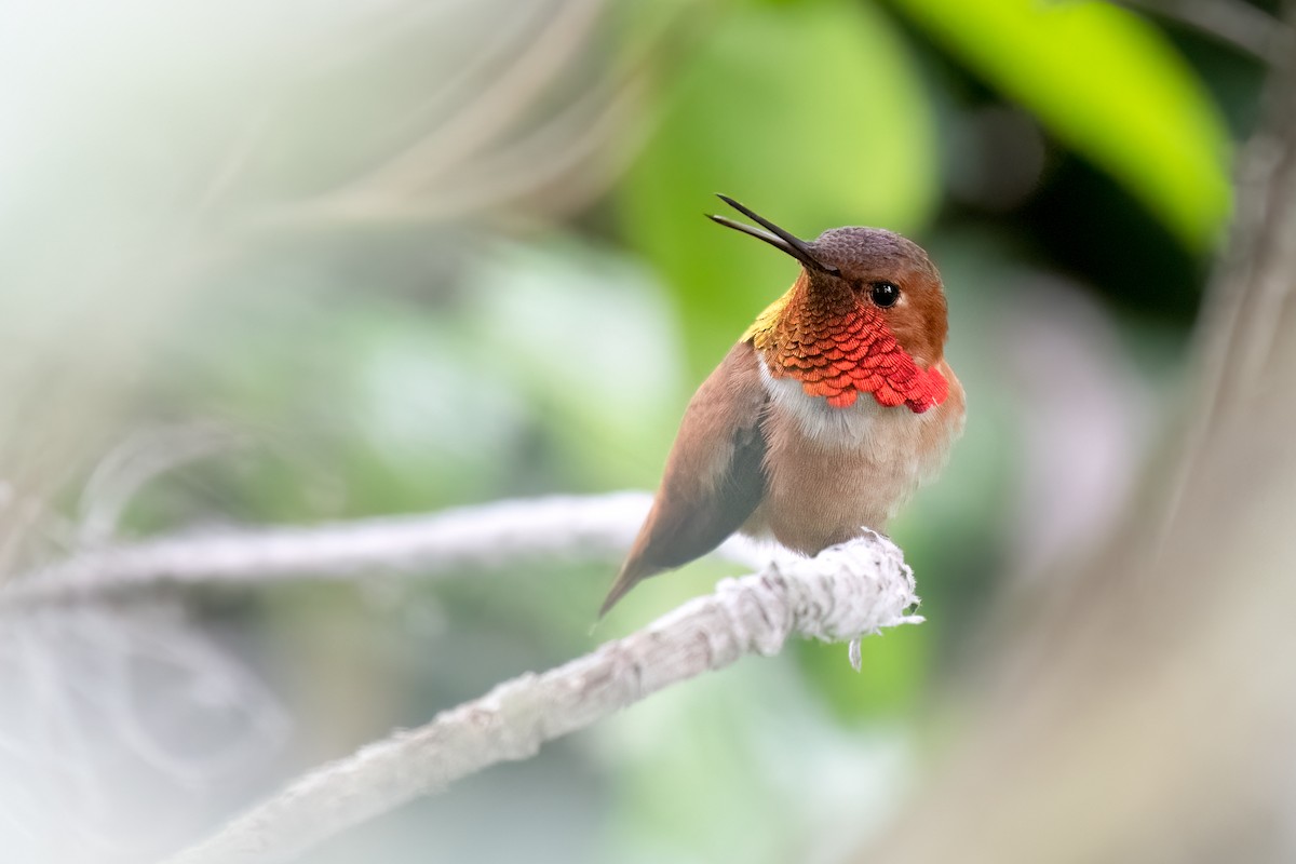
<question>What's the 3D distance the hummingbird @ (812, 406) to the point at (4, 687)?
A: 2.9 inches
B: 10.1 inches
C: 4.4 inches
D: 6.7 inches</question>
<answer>D</answer>
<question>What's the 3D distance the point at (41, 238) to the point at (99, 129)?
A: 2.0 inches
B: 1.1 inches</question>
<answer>B</answer>
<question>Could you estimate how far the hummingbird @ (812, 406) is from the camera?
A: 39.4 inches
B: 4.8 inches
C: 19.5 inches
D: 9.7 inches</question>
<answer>D</answer>
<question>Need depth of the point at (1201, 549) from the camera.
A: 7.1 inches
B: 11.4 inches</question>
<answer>B</answer>
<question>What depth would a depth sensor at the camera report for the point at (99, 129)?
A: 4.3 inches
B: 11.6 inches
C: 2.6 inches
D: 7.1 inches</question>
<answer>B</answer>
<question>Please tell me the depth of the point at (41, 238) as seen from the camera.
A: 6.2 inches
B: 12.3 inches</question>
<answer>B</answer>
